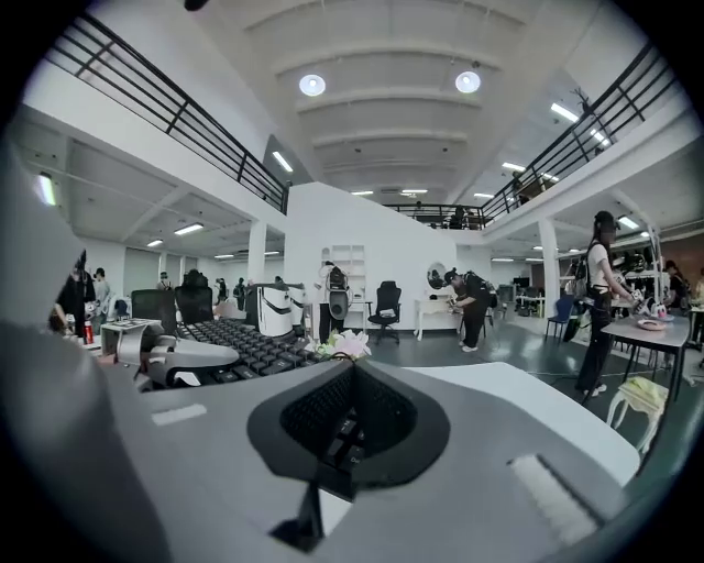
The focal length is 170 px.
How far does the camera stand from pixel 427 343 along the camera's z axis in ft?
8.265

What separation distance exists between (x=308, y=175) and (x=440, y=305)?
5.273 meters

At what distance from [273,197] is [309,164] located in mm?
1911

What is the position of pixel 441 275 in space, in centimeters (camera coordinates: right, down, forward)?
(166.8, -6.5, 302.0)

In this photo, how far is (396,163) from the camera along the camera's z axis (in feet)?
16.834

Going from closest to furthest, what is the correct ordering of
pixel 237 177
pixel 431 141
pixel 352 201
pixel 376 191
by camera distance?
pixel 237 177
pixel 352 201
pixel 431 141
pixel 376 191

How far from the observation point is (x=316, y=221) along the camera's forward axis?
3370 millimetres

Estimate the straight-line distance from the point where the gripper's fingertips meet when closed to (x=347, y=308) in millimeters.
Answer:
2287

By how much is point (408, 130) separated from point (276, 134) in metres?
3.686

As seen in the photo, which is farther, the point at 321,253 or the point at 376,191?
the point at 376,191

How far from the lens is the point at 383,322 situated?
2.695 m

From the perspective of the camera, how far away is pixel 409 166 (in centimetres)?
518.4

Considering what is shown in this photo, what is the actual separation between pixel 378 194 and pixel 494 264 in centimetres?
515.6

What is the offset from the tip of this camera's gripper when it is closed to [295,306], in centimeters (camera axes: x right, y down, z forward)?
(-107.8, 44.0, 275.4)

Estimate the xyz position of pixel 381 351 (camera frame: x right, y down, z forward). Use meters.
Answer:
(0.371, 1.065, 2.306)

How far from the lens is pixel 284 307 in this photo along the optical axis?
239.4 centimetres

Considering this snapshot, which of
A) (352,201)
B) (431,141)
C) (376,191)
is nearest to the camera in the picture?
(352,201)

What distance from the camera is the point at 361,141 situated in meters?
4.317

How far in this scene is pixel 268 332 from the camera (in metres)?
2.164

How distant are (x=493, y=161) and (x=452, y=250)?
3.568m

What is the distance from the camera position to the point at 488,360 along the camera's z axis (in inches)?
67.37

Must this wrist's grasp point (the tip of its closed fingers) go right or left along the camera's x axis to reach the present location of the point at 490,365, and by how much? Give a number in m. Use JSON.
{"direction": "right", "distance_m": 0.494}

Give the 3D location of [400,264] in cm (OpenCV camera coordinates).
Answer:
(86.5, -27.6, 311.3)

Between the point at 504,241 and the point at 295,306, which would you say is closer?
the point at 295,306

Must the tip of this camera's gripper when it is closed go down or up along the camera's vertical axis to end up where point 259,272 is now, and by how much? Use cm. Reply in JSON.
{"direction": "up", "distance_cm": 17.1}

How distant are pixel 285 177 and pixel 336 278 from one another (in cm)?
487.7

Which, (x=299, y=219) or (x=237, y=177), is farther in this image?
(x=299, y=219)
